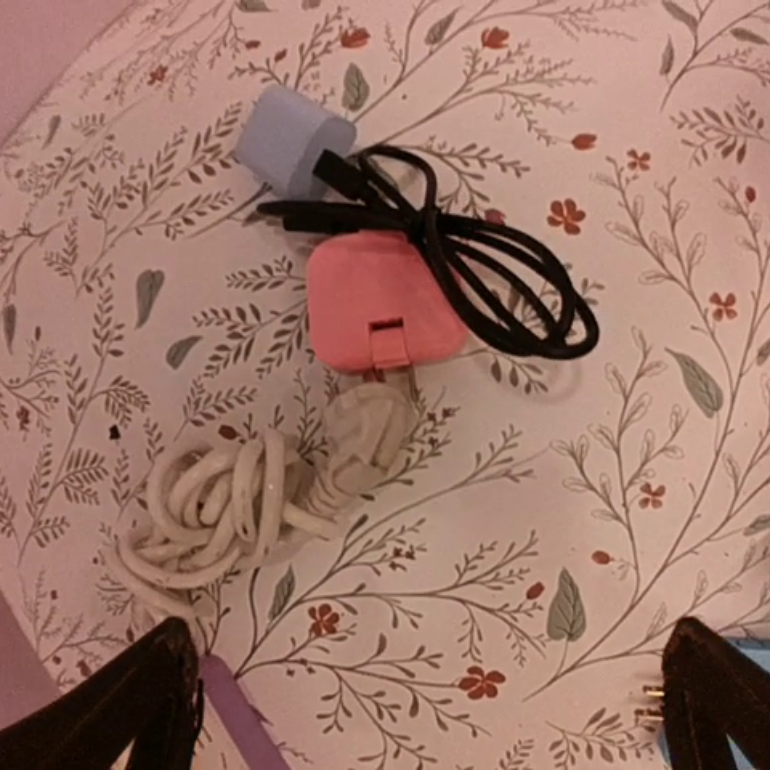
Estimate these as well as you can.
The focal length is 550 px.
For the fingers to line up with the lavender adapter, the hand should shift 6 centimetres left.
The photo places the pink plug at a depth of 22 centimetres.
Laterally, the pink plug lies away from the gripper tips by 2 centimetres left.
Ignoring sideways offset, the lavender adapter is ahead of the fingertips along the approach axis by 17 centimetres.
